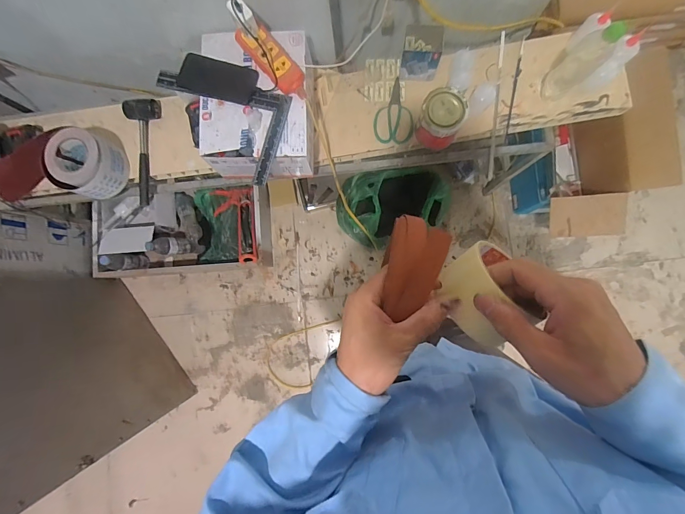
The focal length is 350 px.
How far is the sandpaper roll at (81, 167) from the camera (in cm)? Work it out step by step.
Endpoints: (43, 163), (129, 163)
Real size ≈ 20.7 cm
Size in the image = 129 - 43 = 86 px
Depth = focal length · real size / size in the image = 350 · 20.7 / 86 = 84.2 cm
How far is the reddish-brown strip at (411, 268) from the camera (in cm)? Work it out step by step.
Endpoints: (423, 219), (393, 321)
Real size ≈ 9.1 cm
Size in the image = √((423 - 393)² + (321 - 219)²) = 106 px
Depth = focal length · real size / size in the image = 350 · 9.1 / 106 = 30.0 cm
